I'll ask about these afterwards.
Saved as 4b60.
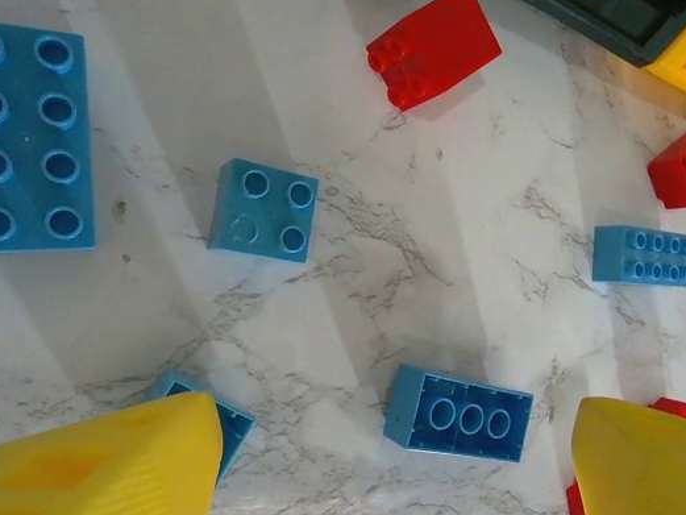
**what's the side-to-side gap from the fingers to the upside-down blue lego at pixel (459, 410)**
2.6 cm to the right.

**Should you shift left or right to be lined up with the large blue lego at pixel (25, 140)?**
Left.

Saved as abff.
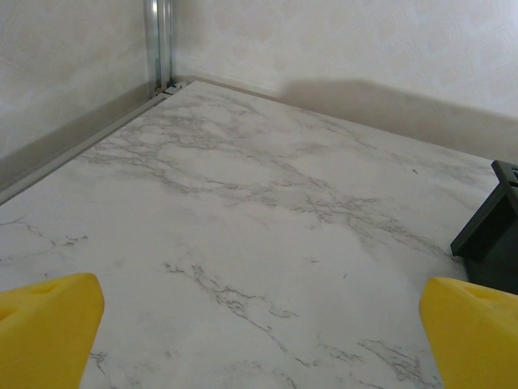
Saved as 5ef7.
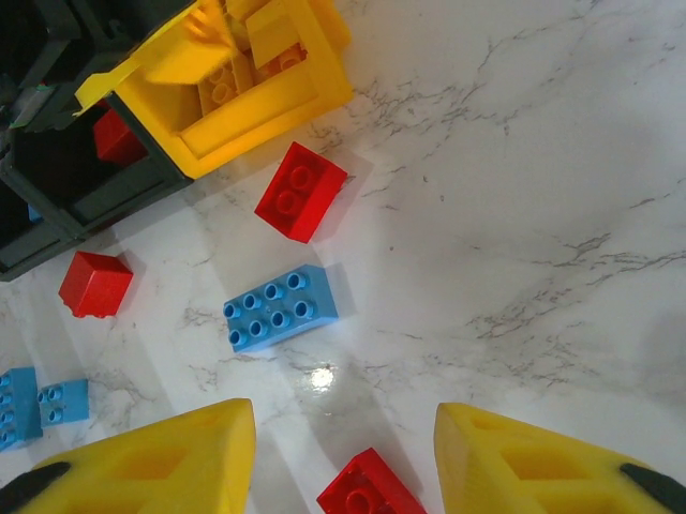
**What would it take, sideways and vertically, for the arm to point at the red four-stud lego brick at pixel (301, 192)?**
2.6 cm to the left, 0.7 cm up.

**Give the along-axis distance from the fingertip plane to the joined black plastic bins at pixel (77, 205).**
Approx. 21.9 cm.

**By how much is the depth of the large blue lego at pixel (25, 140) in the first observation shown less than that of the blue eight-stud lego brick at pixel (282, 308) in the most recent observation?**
9.2 cm.

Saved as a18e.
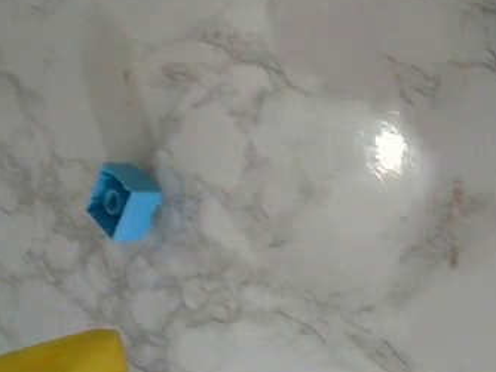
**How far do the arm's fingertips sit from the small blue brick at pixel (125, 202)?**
Approx. 23.9 cm.

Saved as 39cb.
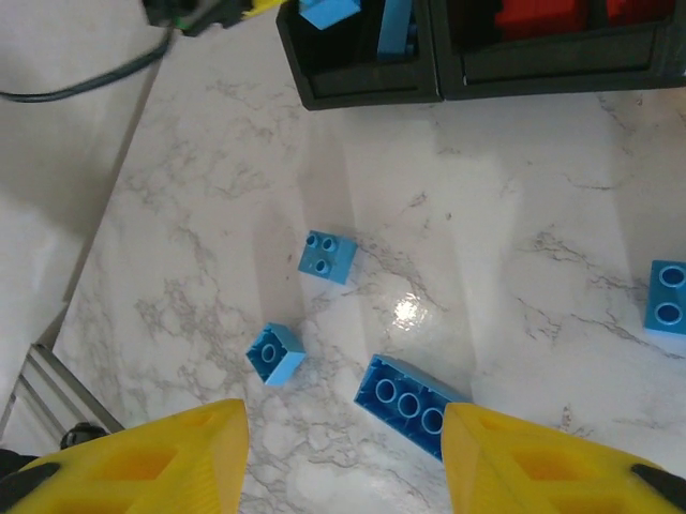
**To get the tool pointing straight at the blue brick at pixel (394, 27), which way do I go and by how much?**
3.3 cm to the right, 9.8 cm up.

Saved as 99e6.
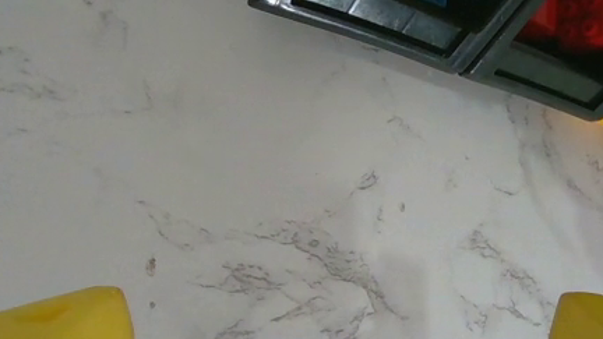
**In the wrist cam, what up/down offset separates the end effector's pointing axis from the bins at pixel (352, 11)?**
0.5 cm up.

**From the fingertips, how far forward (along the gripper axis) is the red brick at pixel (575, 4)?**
Approx. 26.8 cm.

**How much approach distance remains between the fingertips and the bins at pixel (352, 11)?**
Approx. 17.7 cm.

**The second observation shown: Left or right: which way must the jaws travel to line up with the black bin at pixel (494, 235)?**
Right.

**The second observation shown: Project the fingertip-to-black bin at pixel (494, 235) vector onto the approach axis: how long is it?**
Approx. 12.3 cm.

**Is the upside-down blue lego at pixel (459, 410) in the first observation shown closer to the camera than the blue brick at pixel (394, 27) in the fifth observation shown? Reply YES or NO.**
YES.

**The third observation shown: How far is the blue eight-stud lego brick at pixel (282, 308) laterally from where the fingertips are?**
3.5 cm to the left.

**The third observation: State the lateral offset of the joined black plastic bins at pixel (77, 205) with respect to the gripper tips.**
19.5 cm to the left.

